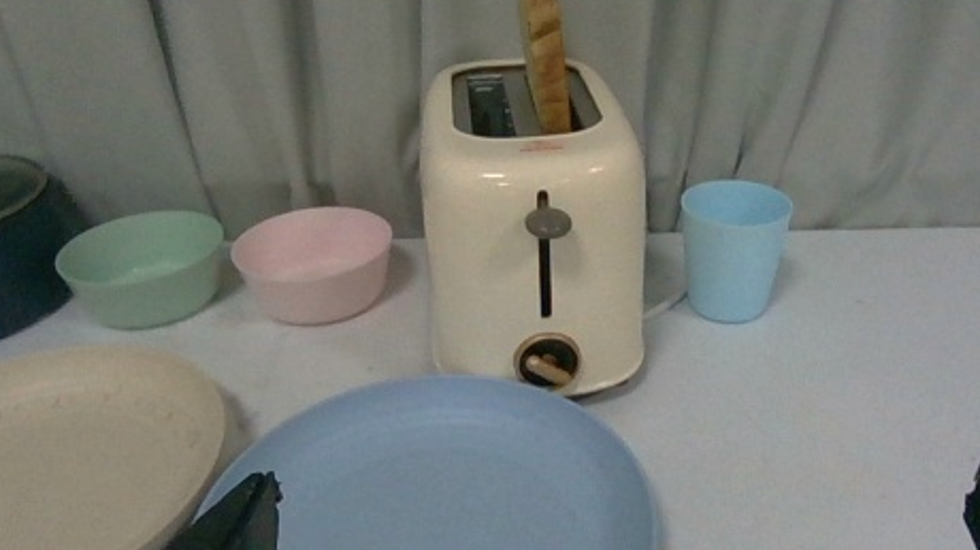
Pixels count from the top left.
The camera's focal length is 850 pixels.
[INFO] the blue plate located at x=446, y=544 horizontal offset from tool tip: left 0.046 m
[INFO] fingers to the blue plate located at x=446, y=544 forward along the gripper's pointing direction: 0.228 m
